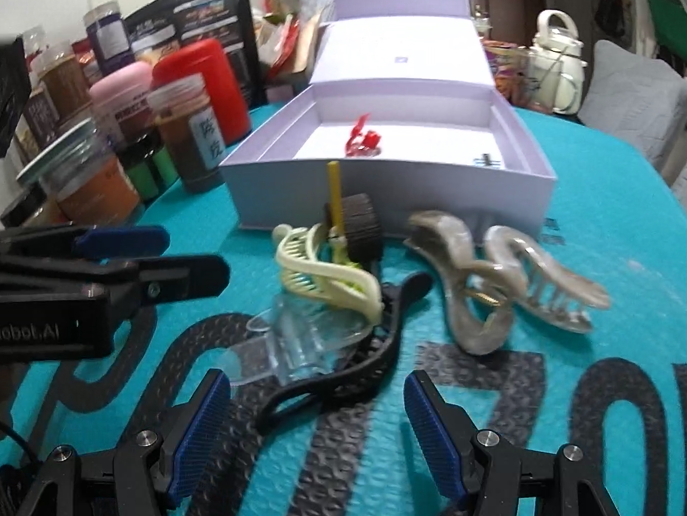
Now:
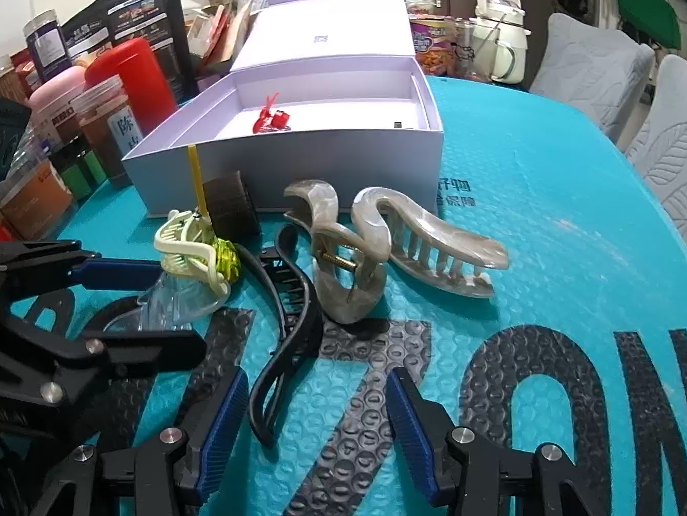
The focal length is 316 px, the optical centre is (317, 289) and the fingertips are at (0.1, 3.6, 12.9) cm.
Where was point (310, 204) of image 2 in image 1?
[442, 236]
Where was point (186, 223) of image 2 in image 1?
[306, 240]
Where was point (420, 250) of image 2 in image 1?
[536, 287]
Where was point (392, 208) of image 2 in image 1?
[517, 248]
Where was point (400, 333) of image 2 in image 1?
[521, 363]
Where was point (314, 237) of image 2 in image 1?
[455, 271]
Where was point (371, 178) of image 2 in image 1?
[486, 215]
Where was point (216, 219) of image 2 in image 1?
[351, 242]
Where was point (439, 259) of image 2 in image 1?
[552, 297]
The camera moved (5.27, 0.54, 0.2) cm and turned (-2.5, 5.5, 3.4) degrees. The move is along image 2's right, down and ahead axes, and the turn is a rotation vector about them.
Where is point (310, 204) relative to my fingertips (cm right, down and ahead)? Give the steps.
Match in image 1: (442, 236)
Lens distortion: too large to triangulate
Depth ≈ 15.9 cm
Right of the camera = (x - centre x) · depth / focal length = (310 - 317) · 15.9 / 316 = -0.4 cm
Down from the camera = (y - centre y) · depth / focal length = (204 - 289) · 15.9 / 316 = -4.3 cm
From the fingertips = (right, down, depth) - fingertips = (-0.4, -4.3, 15.9) - (0.1, 3.6, 12.9) = (-0.5, -7.9, 3.0) cm
Is that point where the fingertips would close? no
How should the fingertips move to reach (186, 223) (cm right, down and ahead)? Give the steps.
Match in image 1: (306, 240)
Lens distortion: too large to triangulate
Depth ≈ 17.6 cm
Right of the camera ≈ -7.9 cm
Down from the camera ≈ -4.0 cm
From the fingertips = (right, down, depth) - fingertips = (-7.9, -4.0, 17.6) - (0.1, 3.6, 12.9) = (-8.0, -7.6, 4.7) cm
Is that point where the fingertips would close? no
